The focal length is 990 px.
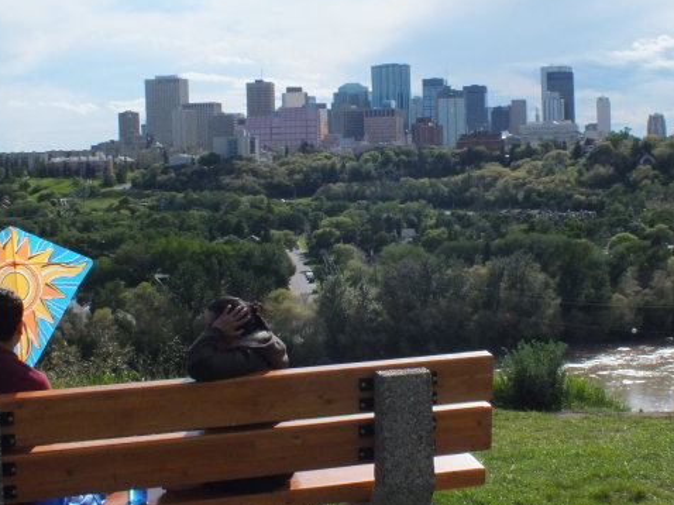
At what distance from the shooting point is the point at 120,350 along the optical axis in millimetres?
10291

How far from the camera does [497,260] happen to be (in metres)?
43.3

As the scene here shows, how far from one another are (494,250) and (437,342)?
9615 mm

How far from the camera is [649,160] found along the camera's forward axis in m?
78.6

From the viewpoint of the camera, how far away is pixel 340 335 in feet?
127

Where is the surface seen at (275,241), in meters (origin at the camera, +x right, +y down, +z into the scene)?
(-3.48, -0.61, 56.80)

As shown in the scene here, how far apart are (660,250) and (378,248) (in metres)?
18.7

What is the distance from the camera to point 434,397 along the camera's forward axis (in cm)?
363

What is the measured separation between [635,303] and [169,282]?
19.5 m

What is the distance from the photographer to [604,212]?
66152 mm

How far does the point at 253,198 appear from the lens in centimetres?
7694

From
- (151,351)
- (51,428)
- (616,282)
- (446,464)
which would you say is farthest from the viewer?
(616,282)

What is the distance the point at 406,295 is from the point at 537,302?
5.67 meters

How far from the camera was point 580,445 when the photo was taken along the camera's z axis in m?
6.24

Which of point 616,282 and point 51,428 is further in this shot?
point 616,282

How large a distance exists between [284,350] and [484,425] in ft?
2.64

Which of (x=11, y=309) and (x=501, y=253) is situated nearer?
(x=11, y=309)

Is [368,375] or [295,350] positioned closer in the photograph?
[368,375]

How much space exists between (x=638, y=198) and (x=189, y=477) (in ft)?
226

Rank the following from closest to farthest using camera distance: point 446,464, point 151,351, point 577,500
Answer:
point 446,464, point 577,500, point 151,351

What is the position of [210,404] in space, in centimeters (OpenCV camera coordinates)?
(-42, 51, 335)

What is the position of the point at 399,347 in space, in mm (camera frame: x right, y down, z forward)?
(2558, 3865, 40293)

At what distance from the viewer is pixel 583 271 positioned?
43251 mm
